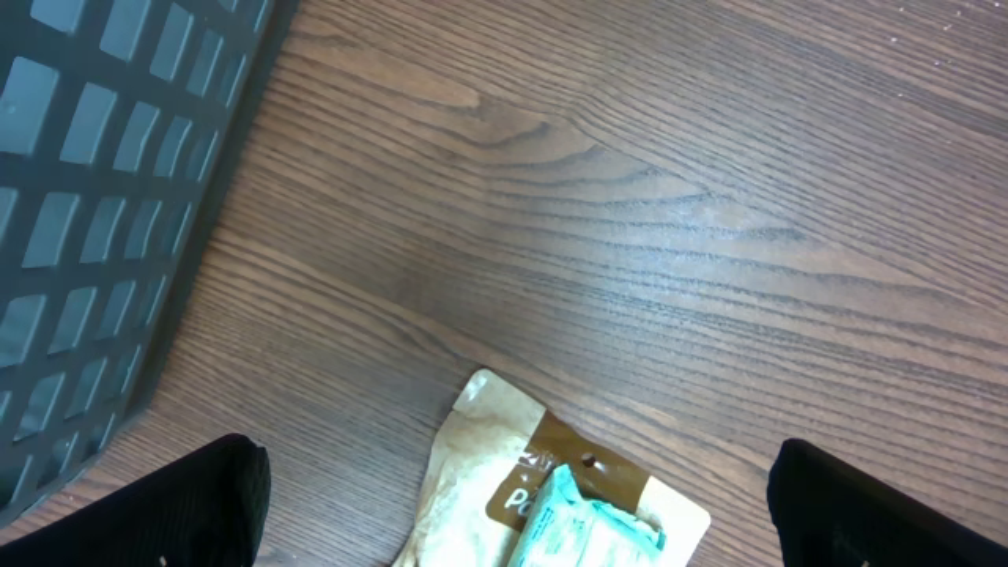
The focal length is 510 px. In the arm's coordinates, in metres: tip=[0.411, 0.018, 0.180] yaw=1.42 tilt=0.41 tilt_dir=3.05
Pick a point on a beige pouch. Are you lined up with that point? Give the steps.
Beige pouch: at (506, 441)
Where the gripper would land: (515, 332)
Offset right in the image ~ -0.004 m
Offset up in the image ~ -0.055 m
Image right, in the arm's axes = (cos(yaw), sin(yaw)) = (cos(1.42), sin(1.42)) = (0.150, 0.989)
Image up, in the arm's axes = (-sin(yaw), cos(yaw)) = (-0.989, 0.150)
Move = offset right * image right + offset up * image up = -0.004 * (0.150, 0.989) + (-0.055) * (-0.989, 0.150) = (0.054, -0.012) m
New position = tip + move = (0.411, 0.018) + (0.054, -0.012) = (0.465, 0.006) m
Distance to move = sqrt(0.054**2 + (-0.012)**2) = 0.055 m
Lined up (within 0.02 m)? 0.055 >= 0.02, so no
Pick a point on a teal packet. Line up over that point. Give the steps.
Teal packet: at (583, 534)
Where the gripper would land: (515, 332)
Offset right in the image ~ 0.034 m
Offset up in the image ~ -0.094 m
Image right, in the arm's axes = (cos(yaw), sin(yaw)) = (cos(1.42), sin(1.42)) = (0.150, 0.989)
Image up, in the arm's axes = (-sin(yaw), cos(yaw)) = (-0.989, 0.150)
Move = offset right * image right + offset up * image up = 0.034 * (0.150, 0.989) + (-0.094) * (-0.989, 0.150) = (0.098, 0.020) m
New position = tip + move = (0.411, 0.018) + (0.098, 0.020) = (0.509, 0.038) m
Distance to move = sqrt(0.098**2 + 0.020**2) = 0.100 m
Lined up to begin with (within 0.02 m)? 0.100 >= 0.02, so no
